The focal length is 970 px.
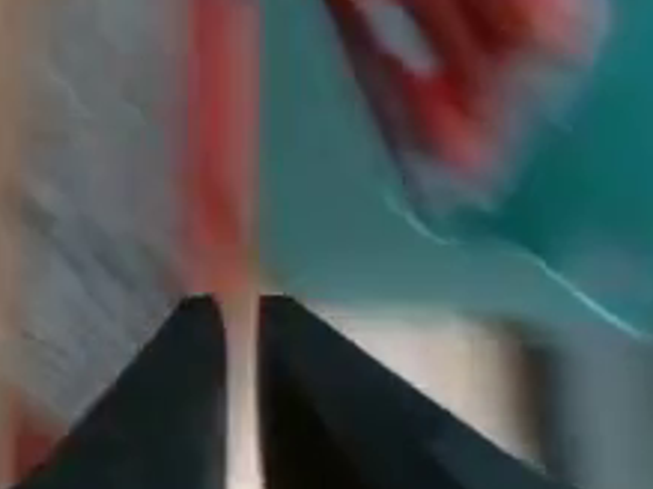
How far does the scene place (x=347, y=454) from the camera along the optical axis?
0.247 feet

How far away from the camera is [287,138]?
32.4 cm

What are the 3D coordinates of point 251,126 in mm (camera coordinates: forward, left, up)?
(331, 26, 40)

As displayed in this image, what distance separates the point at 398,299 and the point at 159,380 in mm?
266

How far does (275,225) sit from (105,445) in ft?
0.907

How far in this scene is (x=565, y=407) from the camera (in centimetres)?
47.2

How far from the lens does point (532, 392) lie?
47.9 cm

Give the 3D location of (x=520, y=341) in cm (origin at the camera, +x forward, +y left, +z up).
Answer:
(48.3, -8.8, -4.4)

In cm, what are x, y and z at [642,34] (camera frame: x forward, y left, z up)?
(41.1, -12.5, 8.6)

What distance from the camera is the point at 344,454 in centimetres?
7.5

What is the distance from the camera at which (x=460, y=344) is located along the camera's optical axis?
0.446 m

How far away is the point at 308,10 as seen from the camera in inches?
11.76

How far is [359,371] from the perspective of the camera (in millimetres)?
89

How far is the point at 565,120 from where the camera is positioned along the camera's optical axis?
0.421m

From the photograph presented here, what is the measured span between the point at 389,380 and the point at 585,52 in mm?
360
